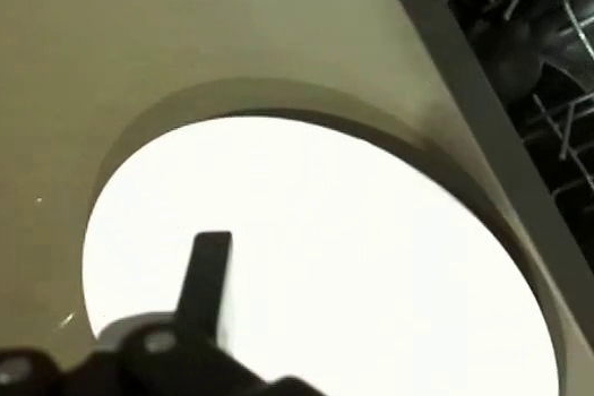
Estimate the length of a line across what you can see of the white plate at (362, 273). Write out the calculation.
True size ≈ 18.7 cm
Edges: (102, 190), (554, 356)
Size in the image = √((554 - 102)² + (356 - 190)²) = 482 px
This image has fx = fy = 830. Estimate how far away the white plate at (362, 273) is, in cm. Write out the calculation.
Distance from the camera = focal length × true size / size in the image = 830 × 18.7 / 482 = 32.2 cm
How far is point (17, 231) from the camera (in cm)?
39.3
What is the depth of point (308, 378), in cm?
34.9
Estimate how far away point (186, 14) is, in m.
0.30
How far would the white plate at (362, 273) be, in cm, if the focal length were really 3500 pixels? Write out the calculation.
Distance from the camera = focal length × true size / size in the image = 3500 × 18.7 / 482 = 135.8 cm
